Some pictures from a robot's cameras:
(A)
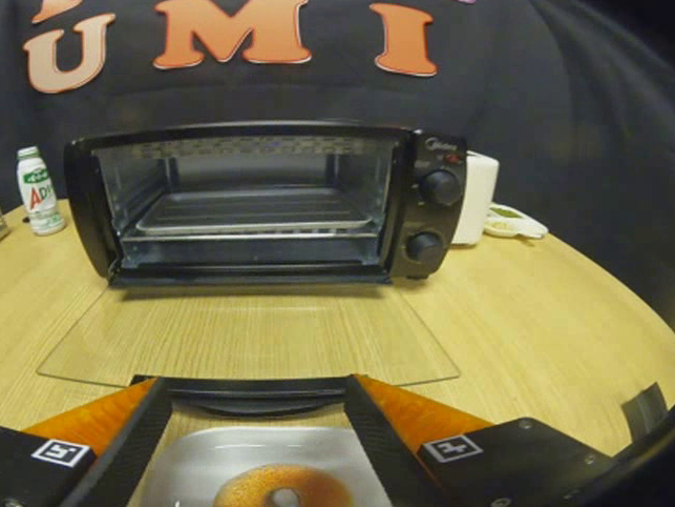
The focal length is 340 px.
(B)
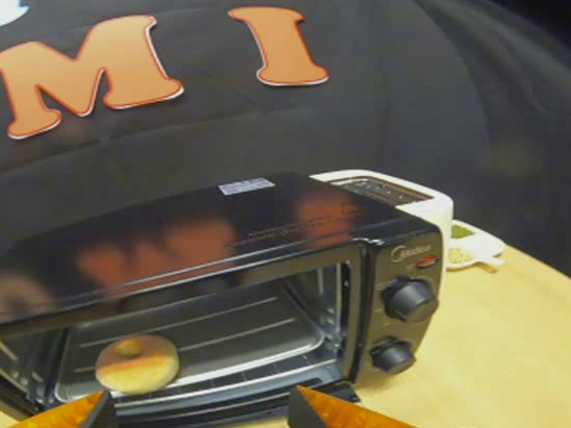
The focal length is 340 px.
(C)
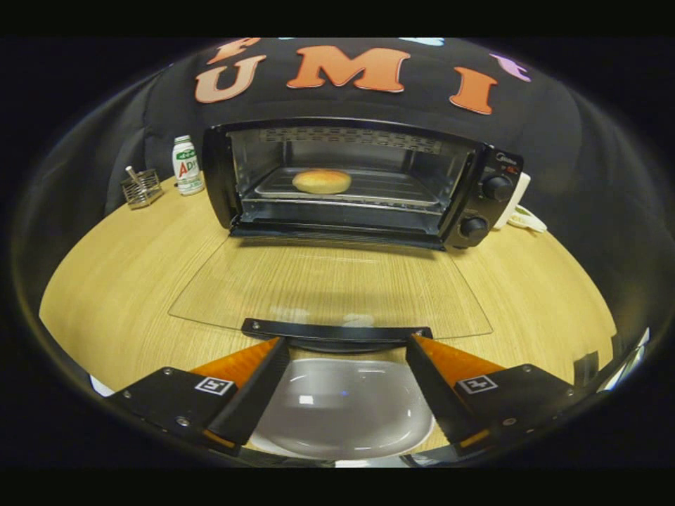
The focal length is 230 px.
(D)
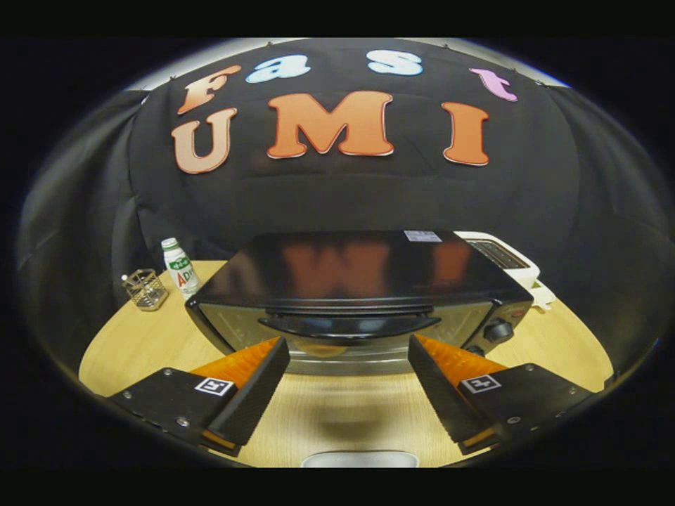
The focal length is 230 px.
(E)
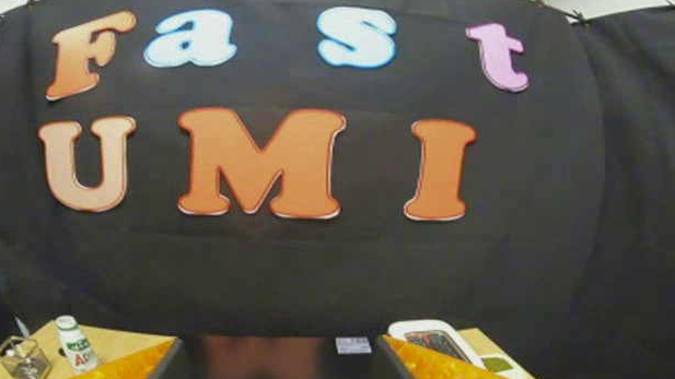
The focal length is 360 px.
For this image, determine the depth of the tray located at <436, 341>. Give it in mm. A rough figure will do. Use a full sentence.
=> The tray located at <436, 341> lies at roughly 669 mm from the camera.
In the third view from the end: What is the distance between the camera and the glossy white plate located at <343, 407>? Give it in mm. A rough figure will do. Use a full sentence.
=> The glossy white plate located at <343, 407> appears at a camera distance of 134 mm.
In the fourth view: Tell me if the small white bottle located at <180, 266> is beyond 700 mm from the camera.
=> No.
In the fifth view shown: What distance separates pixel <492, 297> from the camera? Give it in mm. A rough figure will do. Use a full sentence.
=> Pixel <492, 297> lies at roughly 862 mm from the camera.
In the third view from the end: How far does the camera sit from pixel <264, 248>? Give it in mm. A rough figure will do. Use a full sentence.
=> Along the camera's viewing axis, pixel <264, 248> is 305 mm out.
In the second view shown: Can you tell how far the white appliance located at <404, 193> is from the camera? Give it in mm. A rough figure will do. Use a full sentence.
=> Relative to the camera, the white appliance located at <404, 193> sits at a depth of 422 mm.
